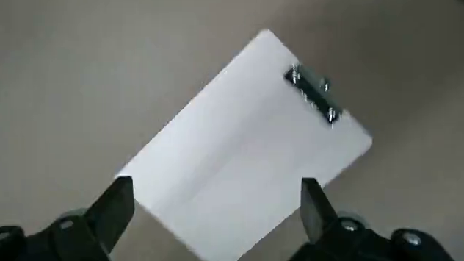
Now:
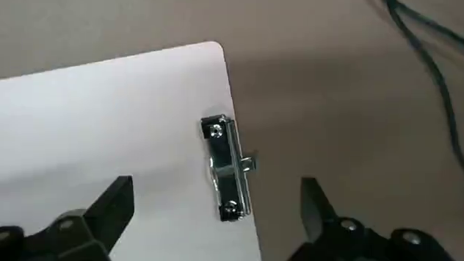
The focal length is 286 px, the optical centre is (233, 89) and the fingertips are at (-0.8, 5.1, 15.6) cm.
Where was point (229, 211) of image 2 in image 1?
[331, 118]
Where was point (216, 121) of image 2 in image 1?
[292, 70]
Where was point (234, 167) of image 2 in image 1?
[319, 92]
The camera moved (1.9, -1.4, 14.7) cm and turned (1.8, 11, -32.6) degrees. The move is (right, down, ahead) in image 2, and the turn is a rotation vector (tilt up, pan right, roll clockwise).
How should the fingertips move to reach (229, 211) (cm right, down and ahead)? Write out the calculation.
Match in image 1: (331, 118)
Lens distortion: small
With the camera's turn undone = (331, 118) rotated by (-1.8, -11, 32.6) degrees = (244, 157)
Parallax in y = 157 - 211 = -54 px
Pixels from centre = 157 - 89 = 68 px
Depth = (focal length * move down - pixels from centre * move ahead) / parallax = (286 * (-1.4) - 68 * 14.7) / (-54) = (-400.4 - 999.6) / (-54) = -1400 / (-54) = 25.9 cm
Right of the camera = (x - centre x) * depth / focal length = (229 - 233) * 25.9 / 286 = -0.4 cm
Down from the camera = (y - centre y) * depth / focal length = (211 - 89) * 25.9 / 286 = 11.0 cm
Offset = (right, down, depth) - fingertips = (-0.4, 11.0, 25.9) - (-0.8, 5.1, 15.6) = (0.4, 5.9, 10.3) cm
If I closed now, would that point be between the fingertips? no
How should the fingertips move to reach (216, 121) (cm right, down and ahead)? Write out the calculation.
Match in image 1: (292, 70)
Lens distortion: small
With the camera's turn undone = (292, 70) rotated by (-1.8, -11, 32.6) degrees = (238, 98)
Parallax in y = 98 - 121 = -23 px
Pixels from centre = 98 - 89 = 9 px
Depth = (focal length * move down - pixels from centre * move ahead) / parallax = (286 * (-1.4) - 9 * 14.7) / (-23) = (-400.4 - 132.3) / (-23) = -532.7 / (-23) = 23.2 cm
Right of the camera = (x - centre x) * depth / focal length = (216 - 233) * 23.2 / 286 = -1.4 cm
Down from the camera = (y - centre y) * depth / focal length = (121 - 89) * 23.2 / 286 = 2.6 cm
Offset = (right, down, depth) - fingertips = (-1.4, 2.6, 23.2) - (-0.8, 5.1, 15.6) = (-0.6, -2.5, 7.6) cm
If I closed now, would that point be between the fingertips? no
